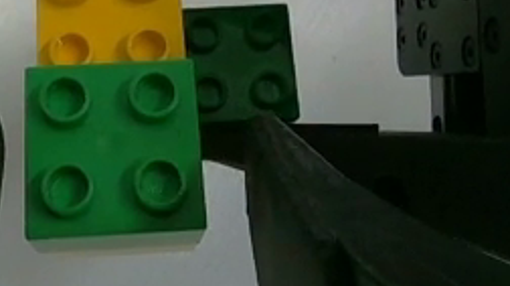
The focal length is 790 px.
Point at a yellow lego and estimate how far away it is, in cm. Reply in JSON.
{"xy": [108, 7], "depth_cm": 17.2}
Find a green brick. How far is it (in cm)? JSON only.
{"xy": [112, 128], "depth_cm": 14.3}
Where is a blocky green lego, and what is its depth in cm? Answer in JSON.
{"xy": [237, 43], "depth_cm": 21.2}
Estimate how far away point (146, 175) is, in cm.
14.2
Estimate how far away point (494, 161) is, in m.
0.13
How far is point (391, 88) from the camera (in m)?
0.45
